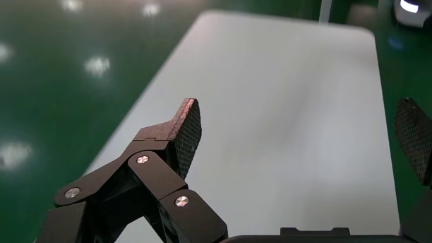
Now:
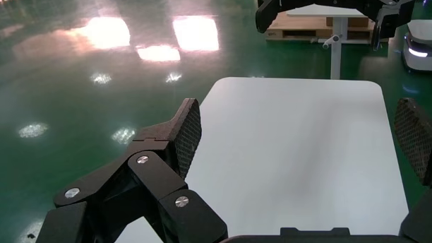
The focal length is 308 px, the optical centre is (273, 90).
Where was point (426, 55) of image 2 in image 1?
[416, 9]
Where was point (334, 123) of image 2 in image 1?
[322, 73]
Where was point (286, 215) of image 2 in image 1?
[268, 162]
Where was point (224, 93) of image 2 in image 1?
[206, 31]
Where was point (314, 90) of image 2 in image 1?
[304, 35]
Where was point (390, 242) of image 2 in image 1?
on the gripper
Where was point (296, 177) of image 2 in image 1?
[280, 125]
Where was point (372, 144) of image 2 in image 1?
[358, 97]
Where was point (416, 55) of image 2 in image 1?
[406, 9]
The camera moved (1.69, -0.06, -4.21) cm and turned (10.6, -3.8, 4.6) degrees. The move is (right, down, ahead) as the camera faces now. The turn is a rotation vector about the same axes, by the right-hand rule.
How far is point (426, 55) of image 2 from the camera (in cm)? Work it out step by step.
Match in image 1: (416, 9)
Lens distortion: small
With the camera's turn undone = (416, 9) rotated by (-10.6, 3.8, -4.6) degrees = (431, 54)
Disparity in x = 431 − 426 = 5 px, too small to triangulate
Estimated depth ≈ 200.8 cm
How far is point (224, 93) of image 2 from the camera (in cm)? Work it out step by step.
Match in image 1: (206, 31)
Lens distortion: small
With the camera's turn undone = (206, 31) rotated by (-10.6, 3.8, -4.6) degrees = (226, 94)
Disparity in x = 226 − 224 = 2 px, too small to triangulate
Estimated depth ≈ 90.4 cm
